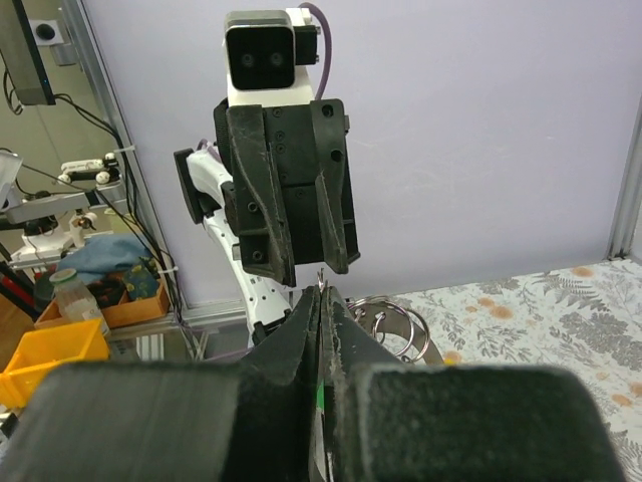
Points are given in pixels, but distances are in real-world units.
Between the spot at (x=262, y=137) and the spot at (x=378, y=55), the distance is 563 mm.
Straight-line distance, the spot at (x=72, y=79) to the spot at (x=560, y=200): 991 mm.
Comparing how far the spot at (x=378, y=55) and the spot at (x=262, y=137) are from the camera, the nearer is the spot at (x=262, y=137).
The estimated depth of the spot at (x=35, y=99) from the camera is 565 mm.
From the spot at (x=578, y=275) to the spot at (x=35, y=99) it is 1030 mm.
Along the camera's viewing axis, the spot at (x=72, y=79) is 676 mm out.
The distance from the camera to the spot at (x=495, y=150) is 794 mm.
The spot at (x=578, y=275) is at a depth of 823 mm.
